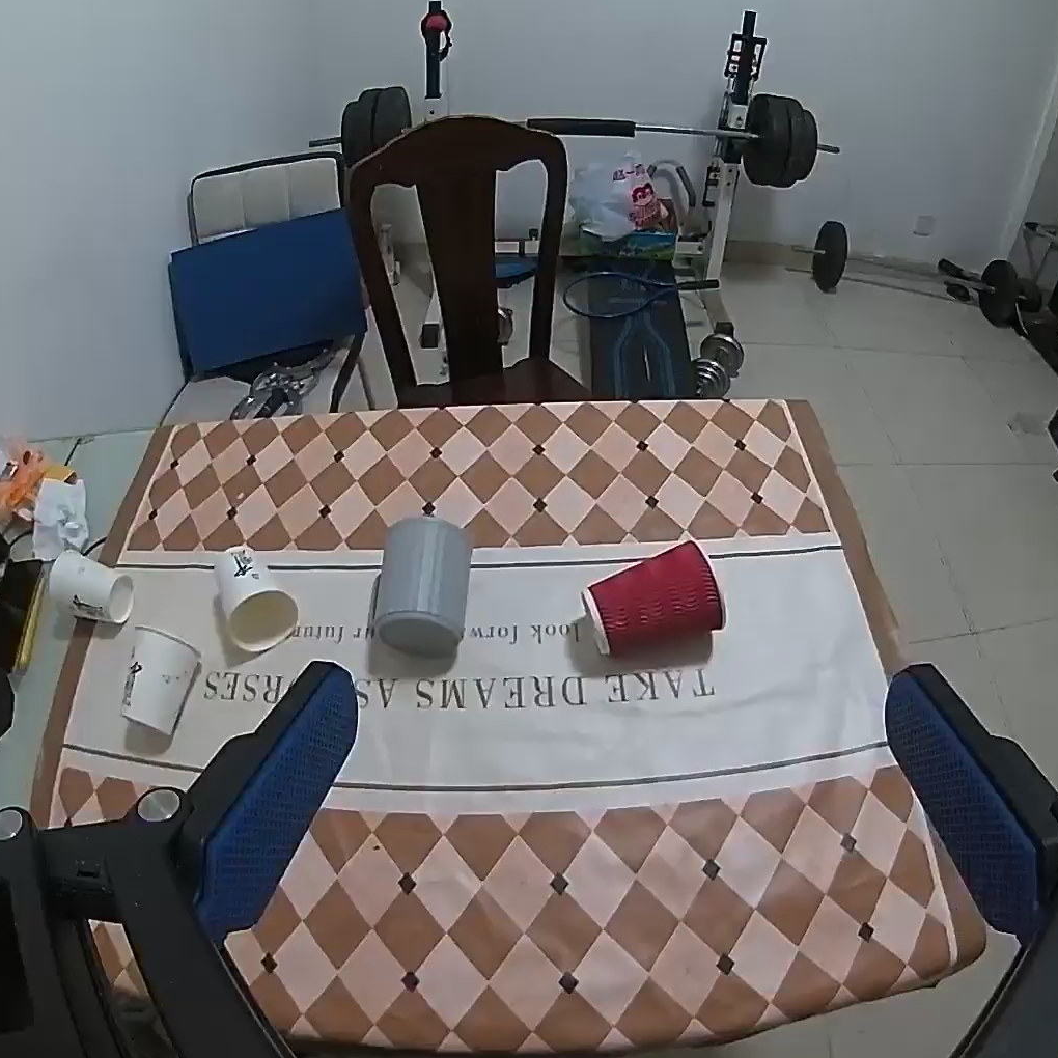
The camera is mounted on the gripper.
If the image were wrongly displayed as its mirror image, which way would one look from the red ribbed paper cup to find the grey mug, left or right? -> Right.
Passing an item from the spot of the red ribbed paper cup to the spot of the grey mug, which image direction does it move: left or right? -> Left.
